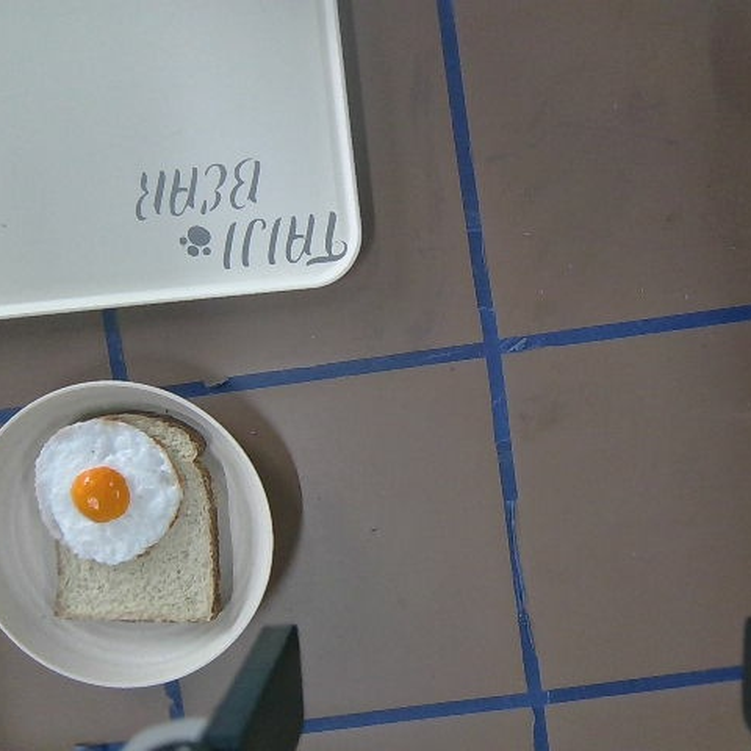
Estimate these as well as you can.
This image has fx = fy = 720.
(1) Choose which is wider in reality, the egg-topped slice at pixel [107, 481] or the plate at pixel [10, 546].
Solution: the plate
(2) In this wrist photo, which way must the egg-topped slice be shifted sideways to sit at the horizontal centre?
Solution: right
